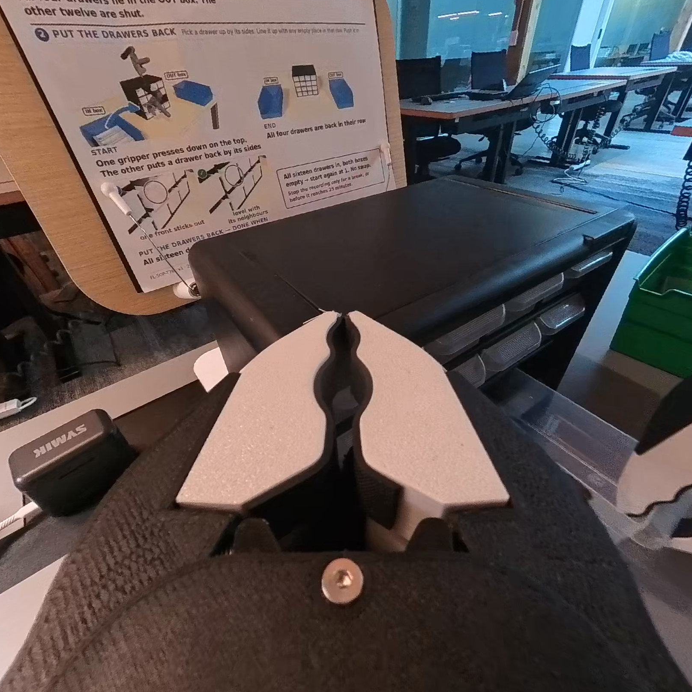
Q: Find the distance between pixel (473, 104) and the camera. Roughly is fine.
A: 219 cm
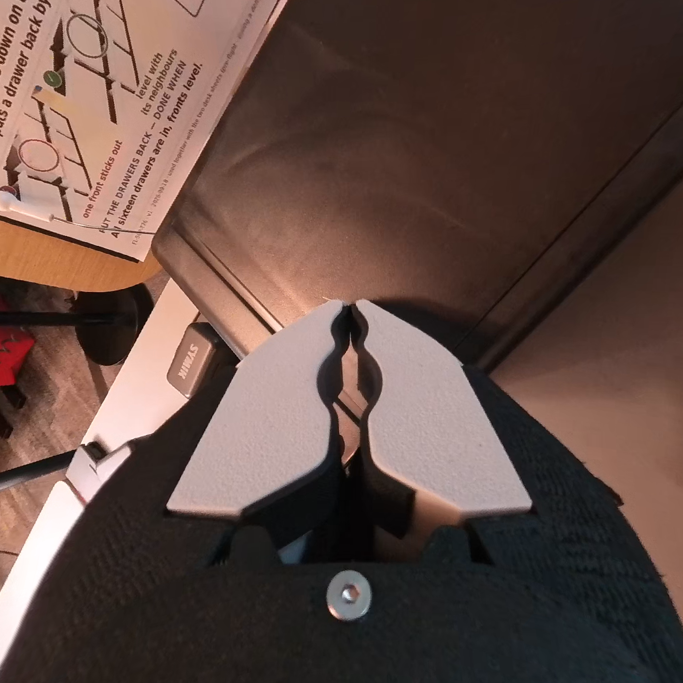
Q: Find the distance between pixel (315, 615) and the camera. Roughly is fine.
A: 5 cm
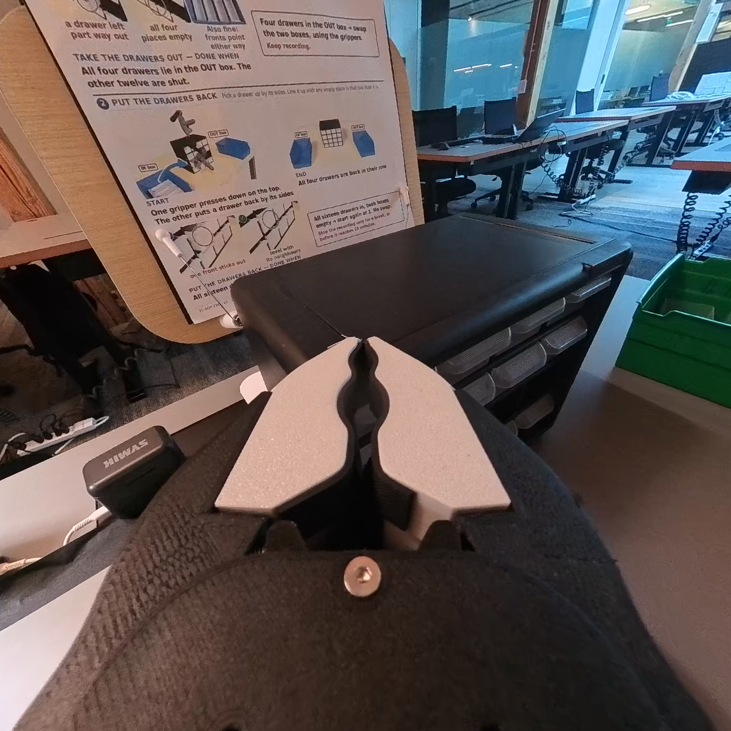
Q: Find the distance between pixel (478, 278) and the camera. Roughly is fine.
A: 20 cm
